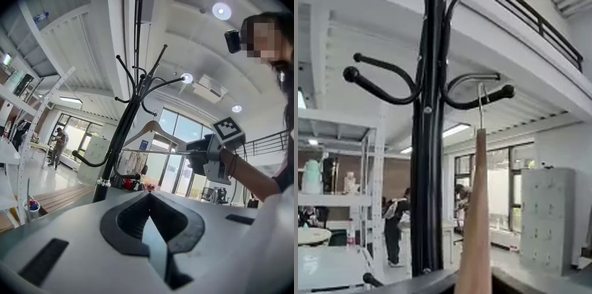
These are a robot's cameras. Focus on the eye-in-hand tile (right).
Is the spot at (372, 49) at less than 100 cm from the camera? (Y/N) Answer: N
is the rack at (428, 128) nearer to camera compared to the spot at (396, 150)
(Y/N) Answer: Y
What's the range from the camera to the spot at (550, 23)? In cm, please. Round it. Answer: 297 cm
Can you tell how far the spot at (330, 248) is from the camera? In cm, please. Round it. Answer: 136 cm
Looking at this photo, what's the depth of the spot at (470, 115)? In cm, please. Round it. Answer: 395 cm
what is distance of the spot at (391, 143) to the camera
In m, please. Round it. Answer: 4.74 m
